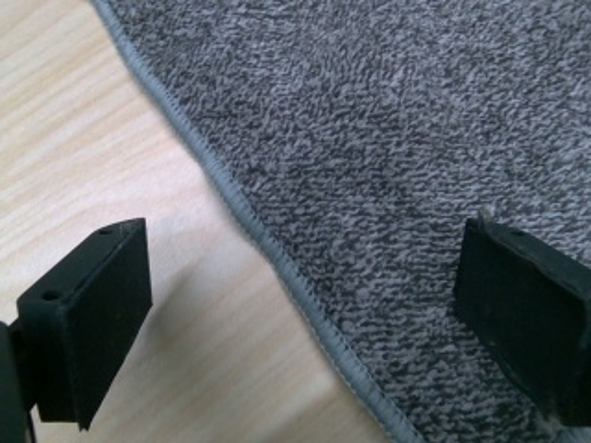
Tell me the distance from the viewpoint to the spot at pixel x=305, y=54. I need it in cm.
11.9 cm
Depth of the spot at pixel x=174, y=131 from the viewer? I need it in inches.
4.9 in
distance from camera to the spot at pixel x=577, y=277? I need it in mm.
69 mm
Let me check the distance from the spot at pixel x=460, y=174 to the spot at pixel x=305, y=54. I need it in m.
0.056 m
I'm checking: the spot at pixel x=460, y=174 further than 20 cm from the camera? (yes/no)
no
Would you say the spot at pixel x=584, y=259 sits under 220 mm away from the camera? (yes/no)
yes
